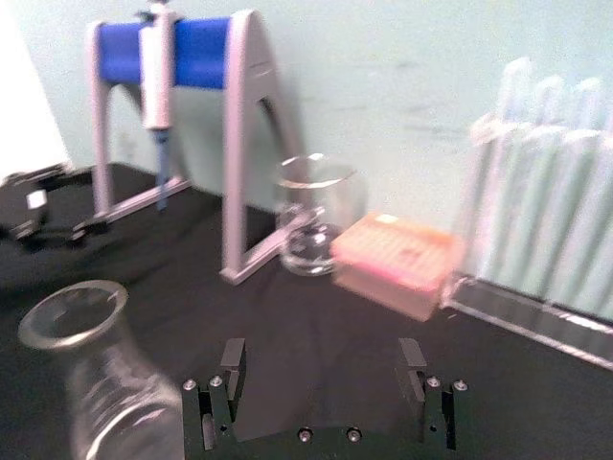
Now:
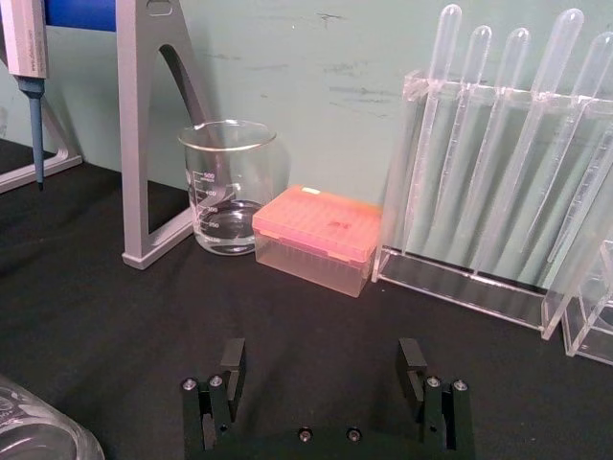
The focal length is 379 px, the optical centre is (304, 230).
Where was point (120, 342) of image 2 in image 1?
[219, 344]
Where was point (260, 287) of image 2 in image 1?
[336, 306]
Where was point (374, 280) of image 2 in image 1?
[441, 306]
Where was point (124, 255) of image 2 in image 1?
[221, 272]
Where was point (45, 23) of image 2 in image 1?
[174, 85]
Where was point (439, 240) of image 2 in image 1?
[512, 270]
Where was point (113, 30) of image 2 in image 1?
[223, 88]
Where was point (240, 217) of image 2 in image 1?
[323, 239]
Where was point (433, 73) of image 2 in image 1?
[502, 118]
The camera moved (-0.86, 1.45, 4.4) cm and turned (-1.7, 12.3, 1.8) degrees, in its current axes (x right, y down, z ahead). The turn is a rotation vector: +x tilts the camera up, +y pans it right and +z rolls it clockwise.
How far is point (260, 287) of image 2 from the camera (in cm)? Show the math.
In image 1: (336, 306)
Lens distortion: small
With the camera's turn undone = (336, 306) rotated by (1.7, -12.3, -1.8) degrees = (257, 295)
Parallax in y = 295 - 287 = 8 px, too small to triangulate
Depth by eye ≈ 34.8 cm
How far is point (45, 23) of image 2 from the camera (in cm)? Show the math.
In image 1: (174, 85)
Lens distortion: small
With the camera's turn undone = (174, 85) rotated by (1.7, -12.3, -1.8) degrees = (66, 61)
Parallax in y = 61 - 23 = 38 px
Pixels from centre = 61 - 230 = -169 px
Depth = (focal length * move down - pixels from centre * move ahead) / parallax = (379 * 1.45 - (-169) * 4.4) / 38 = (549.55 - (-743.6)) / 38 = 1293.15 / 38 = 34.0 cm
